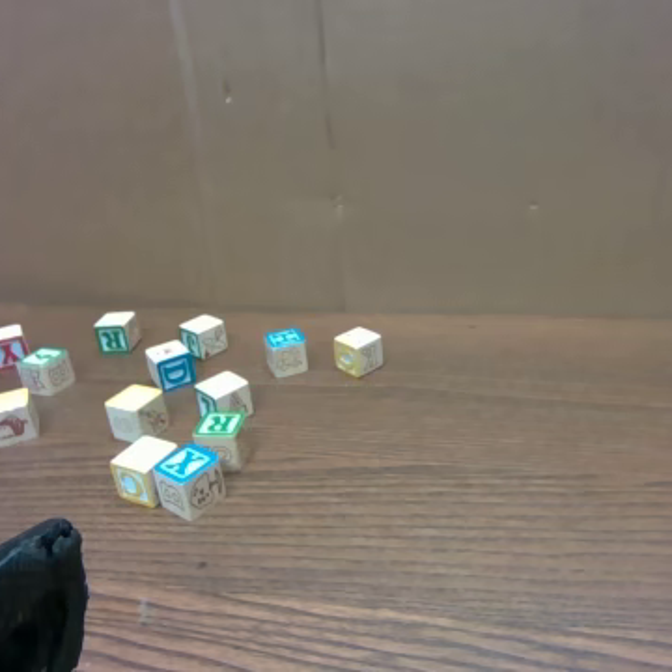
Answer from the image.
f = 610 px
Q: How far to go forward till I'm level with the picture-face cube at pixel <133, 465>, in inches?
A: about 9.2in
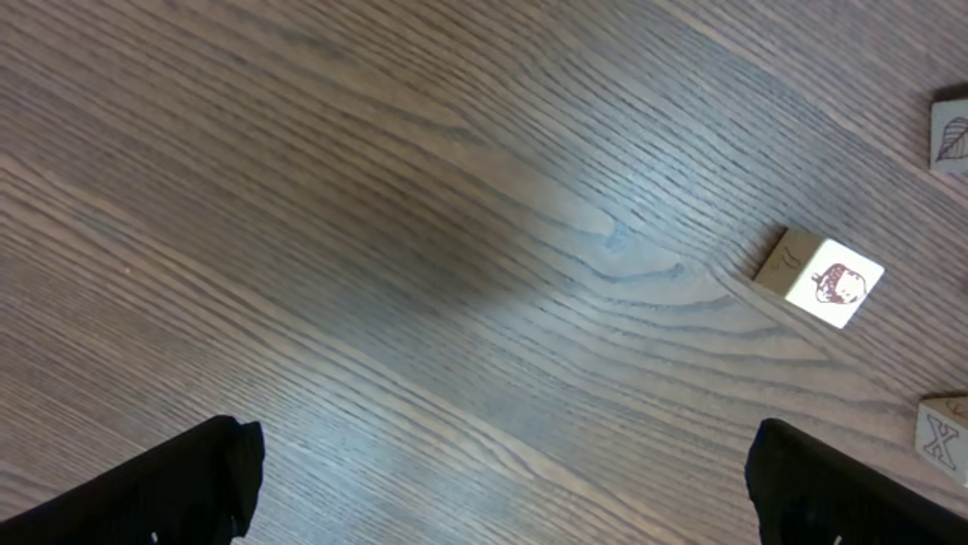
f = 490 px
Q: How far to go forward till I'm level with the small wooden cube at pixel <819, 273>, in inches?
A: about 4.5in
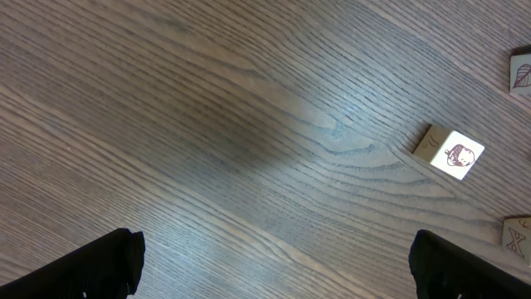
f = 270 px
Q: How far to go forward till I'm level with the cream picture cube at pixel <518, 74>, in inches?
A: about 5.8in
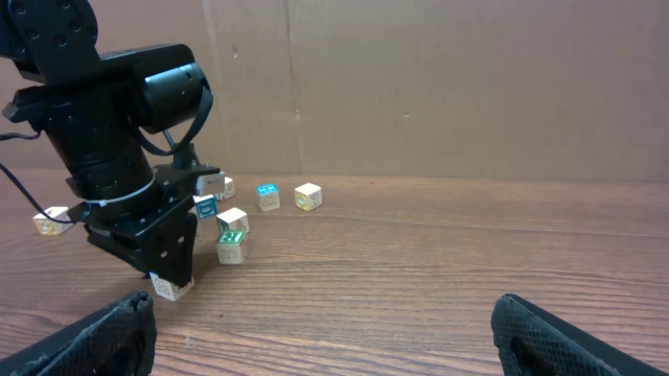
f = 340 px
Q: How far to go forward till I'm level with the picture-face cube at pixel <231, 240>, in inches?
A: about 10.6in
